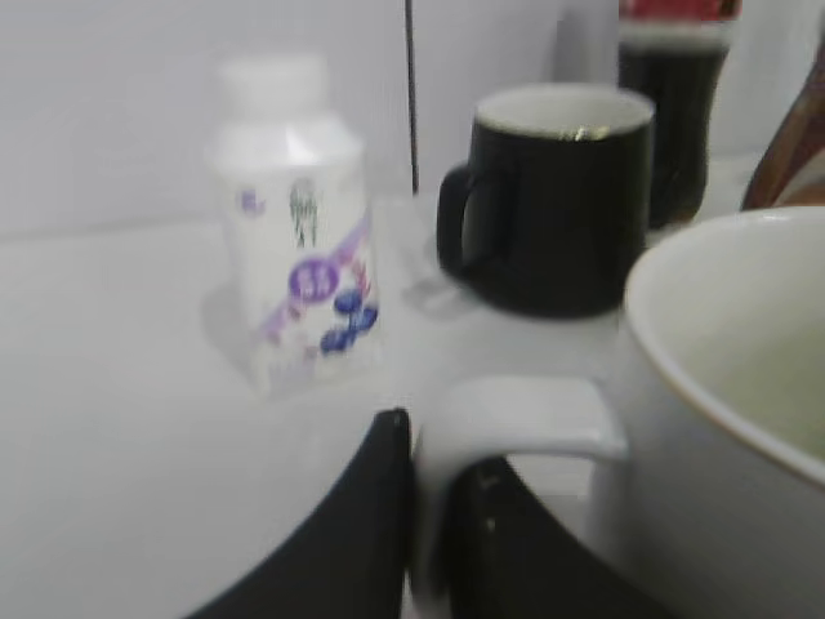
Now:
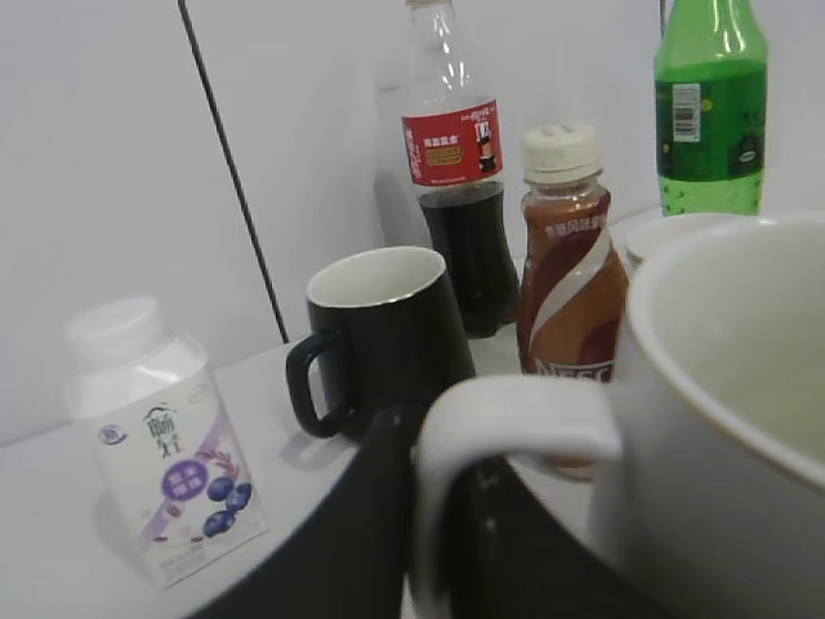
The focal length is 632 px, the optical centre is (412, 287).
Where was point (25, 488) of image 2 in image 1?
[129, 268]
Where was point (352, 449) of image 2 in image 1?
[481, 312]
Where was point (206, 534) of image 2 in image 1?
[322, 349]
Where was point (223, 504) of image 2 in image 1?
[346, 322]
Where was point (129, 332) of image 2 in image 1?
[288, 85]
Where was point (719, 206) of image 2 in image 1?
out of view
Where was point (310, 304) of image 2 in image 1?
[476, 126]
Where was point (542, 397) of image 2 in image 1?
moved
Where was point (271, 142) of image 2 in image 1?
out of view
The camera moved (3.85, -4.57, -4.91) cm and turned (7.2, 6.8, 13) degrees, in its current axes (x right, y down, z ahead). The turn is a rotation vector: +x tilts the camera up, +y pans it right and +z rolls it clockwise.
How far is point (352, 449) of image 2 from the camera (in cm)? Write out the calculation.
In image 1: (481, 312)
Lens distortion: small
Without the rotation = (481, 312) rotated by (-7.2, -6.8, -13) degrees = (420, 384)
Shift in x = 420 − 352 = 68 px
Pixels from centre = 420 − 412 = 8 px
Depth = (focal length × move right − pixels from centre × move ahead) / shift = (632 × 3.85 − 8 × (-4.91)) / 68 = (2433.2 − (-39.28)) / 68 = 2472.48 / 68 = 36.4 cm
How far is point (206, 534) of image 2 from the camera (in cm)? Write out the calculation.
In image 1: (322, 349)
Lens distortion: small
Without the rotation = (322, 349) rotated by (-7.2, -6.8, -13) degrees = (268, 461)
Shift in y = 461 − 534 = -73 px
Pixels from centre = 461 − 287 = 174 px
Depth = (focal length × move down − pixels from centre × move ahead) / shift = (632 × (-4.57) − 174 × (-4.91)) / (-73) = (-2888.24 − (-854.34)) / (-73) = -2033.9 / (-73) = 27.9 cm
